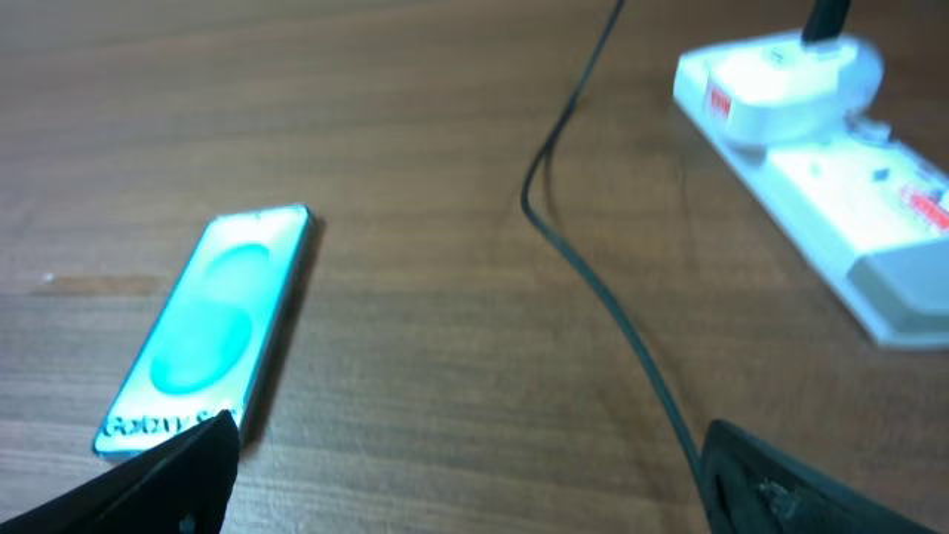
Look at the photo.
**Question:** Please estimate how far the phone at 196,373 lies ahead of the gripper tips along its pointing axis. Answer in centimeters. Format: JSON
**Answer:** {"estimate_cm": 10.5}

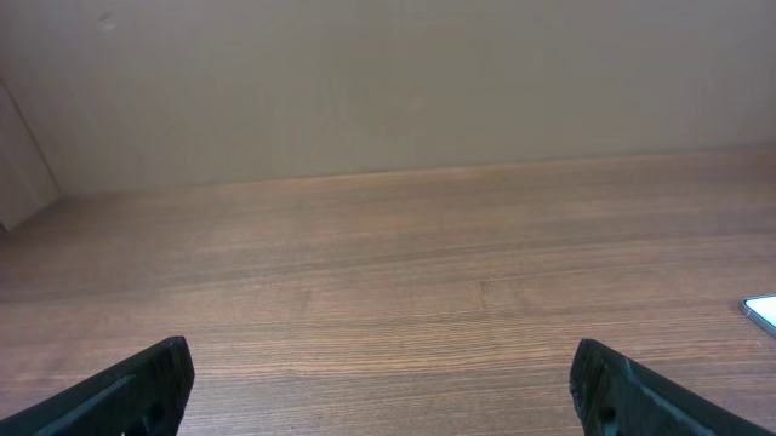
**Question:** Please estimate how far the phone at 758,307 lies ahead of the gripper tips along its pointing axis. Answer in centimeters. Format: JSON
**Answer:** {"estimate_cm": 17.8}

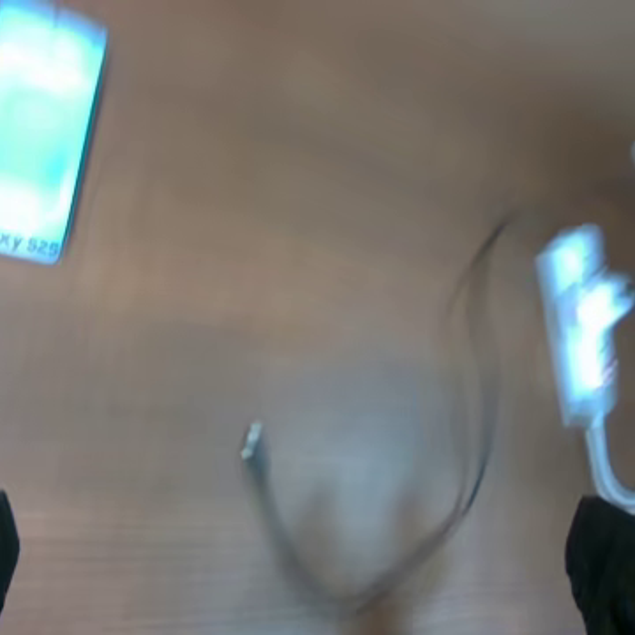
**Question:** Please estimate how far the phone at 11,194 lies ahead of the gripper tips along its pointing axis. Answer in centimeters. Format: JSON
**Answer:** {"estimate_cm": 29.7}

